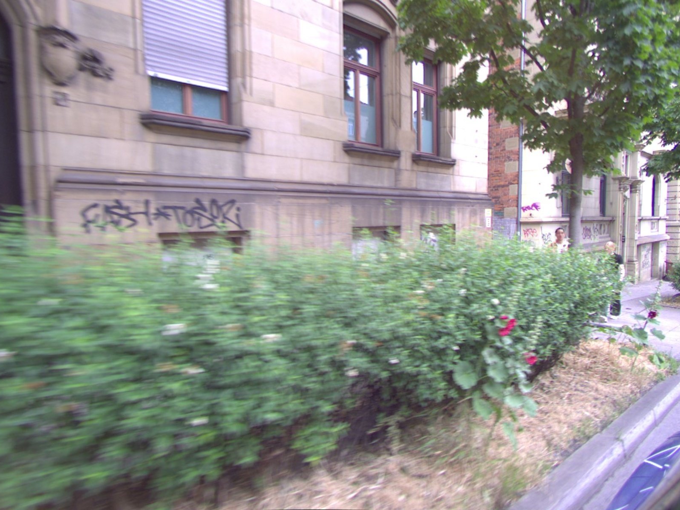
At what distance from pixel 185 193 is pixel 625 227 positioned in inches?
644

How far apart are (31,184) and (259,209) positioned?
7.81 feet

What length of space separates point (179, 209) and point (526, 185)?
390 inches

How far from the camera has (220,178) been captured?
4952 mm

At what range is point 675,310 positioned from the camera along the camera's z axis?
987 centimetres

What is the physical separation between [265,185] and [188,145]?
3.48 ft

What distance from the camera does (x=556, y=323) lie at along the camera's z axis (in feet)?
25.9

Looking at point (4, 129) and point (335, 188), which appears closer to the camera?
point (4, 129)

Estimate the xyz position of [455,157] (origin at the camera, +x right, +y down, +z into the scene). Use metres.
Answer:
(2.21, -1.80, 8.21)

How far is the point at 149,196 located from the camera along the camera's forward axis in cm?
432

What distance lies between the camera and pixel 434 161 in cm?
793

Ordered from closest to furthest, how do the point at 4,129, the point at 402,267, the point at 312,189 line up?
1. the point at 402,267
2. the point at 4,129
3. the point at 312,189

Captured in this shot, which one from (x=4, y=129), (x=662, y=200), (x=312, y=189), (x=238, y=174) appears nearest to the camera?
(x=4, y=129)

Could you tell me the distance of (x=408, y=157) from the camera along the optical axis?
24.3 ft

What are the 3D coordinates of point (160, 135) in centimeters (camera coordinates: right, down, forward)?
(-196, -125, 449)

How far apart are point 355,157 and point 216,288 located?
288 cm

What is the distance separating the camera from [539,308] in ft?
31.4

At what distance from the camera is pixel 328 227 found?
6081 millimetres

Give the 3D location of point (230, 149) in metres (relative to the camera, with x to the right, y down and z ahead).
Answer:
(-1.34, -1.23, 5.05)

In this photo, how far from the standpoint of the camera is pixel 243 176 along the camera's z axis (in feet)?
17.0

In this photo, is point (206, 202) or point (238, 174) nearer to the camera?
point (206, 202)

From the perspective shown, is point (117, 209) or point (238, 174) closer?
point (117, 209)

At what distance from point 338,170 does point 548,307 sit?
619cm
